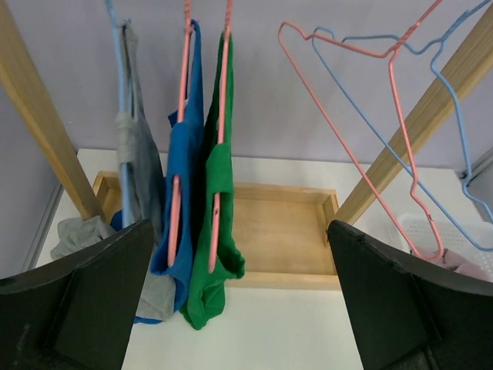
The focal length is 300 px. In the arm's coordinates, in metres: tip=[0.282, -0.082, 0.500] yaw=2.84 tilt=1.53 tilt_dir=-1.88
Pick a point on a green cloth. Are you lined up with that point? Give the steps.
Green cloth: pixel (204, 304)
Going straight down, the gripper lands at: (203, 365)
Error right in the picture: about -0.007 m
Error up in the picture: about 0.085 m
Picture right, in the arm's axes = (cos(yaw), sin(yaw)) = (cos(2.84), sin(2.84)) = (-0.955, 0.297)
Picture up, in the arm's axes = (-sin(yaw), cos(yaw)) = (-0.297, -0.955)
Move = error right * picture right + error up * picture up = -0.007 * (-0.955, 0.297) + 0.085 * (-0.297, -0.955) = (-0.019, -0.083) m
Target = tip + move = (0.282, -0.082) + (-0.019, -0.083) = (0.263, -0.165) m
Length of the move = sqrt((-0.019)^2 + (-0.083)^2) = 0.085 m
Lined up (within 0.02 m)? 0.085 >= 0.02, so no
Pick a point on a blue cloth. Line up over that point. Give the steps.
Blue cloth: pixel (186, 140)
Going straight down, the gripper lands at: (203, 365)
Error right in the picture: about -0.044 m
Error up in the picture: about 0.129 m
Picture right, in the arm's axes = (cos(yaw), sin(yaw)) = (cos(2.84), sin(2.84)) = (-0.955, 0.297)
Picture up, in the arm's axes = (-sin(yaw), cos(yaw)) = (-0.297, -0.955)
Move = error right * picture right + error up * picture up = -0.044 * (-0.955, 0.297) + 0.129 * (-0.297, -0.955) = (0.004, -0.136) m
Target = tip + move = (0.282, -0.082) + (0.004, -0.136) = (0.286, -0.218) m
Length of the move = sqrt(0.004^2 + (-0.136)^2) = 0.136 m
Already lined up (within 0.02 m)? 0.136 >= 0.02, so no
